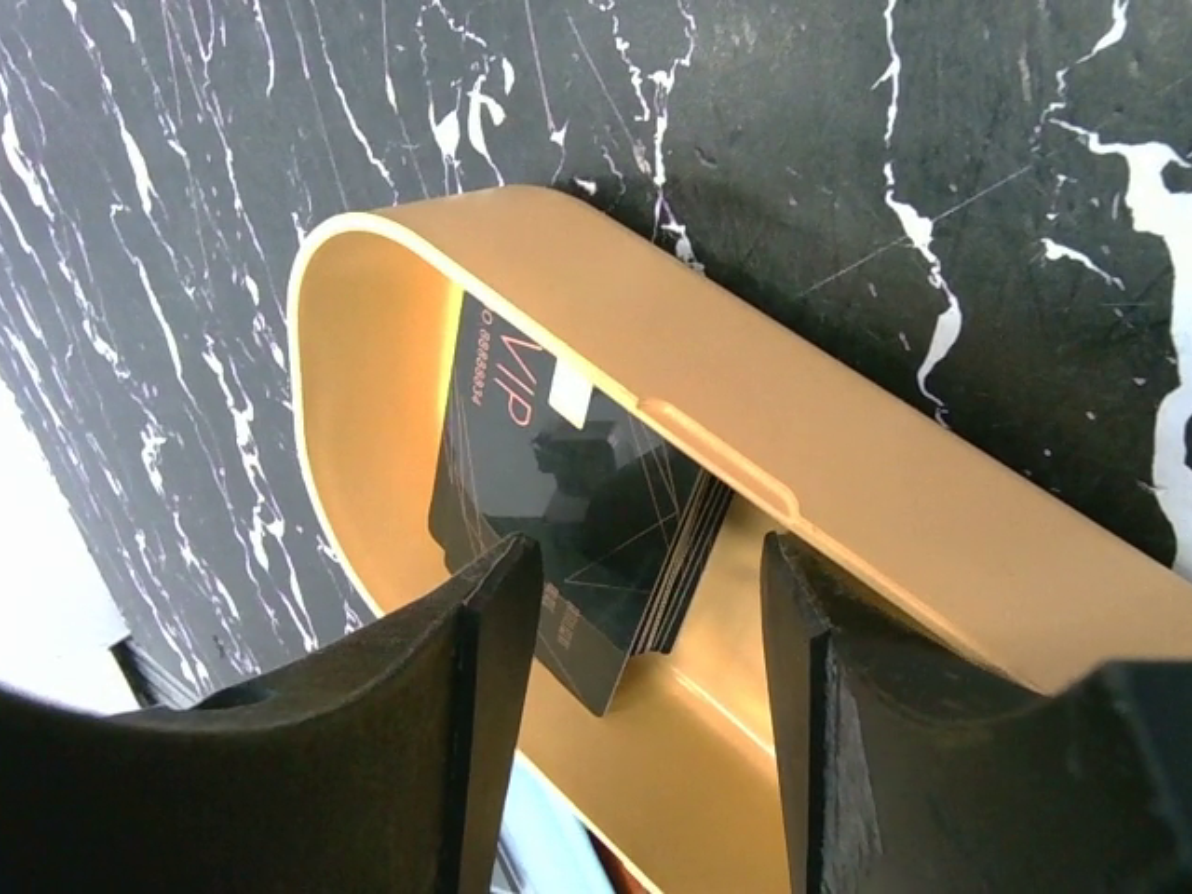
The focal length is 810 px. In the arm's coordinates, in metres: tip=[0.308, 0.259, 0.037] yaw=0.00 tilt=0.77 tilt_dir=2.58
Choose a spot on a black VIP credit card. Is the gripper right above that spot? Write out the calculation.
Black VIP credit card: pixel (557, 470)
Spot straight below the gripper: (646, 550)
Gap right in the image ≈ -0.017 m
Gap up in the image ≈ 0.013 m
Image right, in the arm's axes = (cos(yaw), sin(yaw)) = (cos(0.00), sin(0.00)) = (1.000, 0.000)
Image up, in the arm's axes = (-sin(yaw), cos(yaw)) = (0.000, 1.000)
Move = gap right × image right + gap up × image up = -0.017 × (1.000, 0.000) + 0.013 × (0.000, 1.000) = (-0.017, 0.013) m
New position = tip + move = (0.308, 0.259) + (-0.017, 0.013) = (0.291, 0.272) m
Length of the move = √((-0.017)² + 0.013²) = 0.021 m
Lined up (within 0.02 m)? 0.021 ≥ 0.02, so no
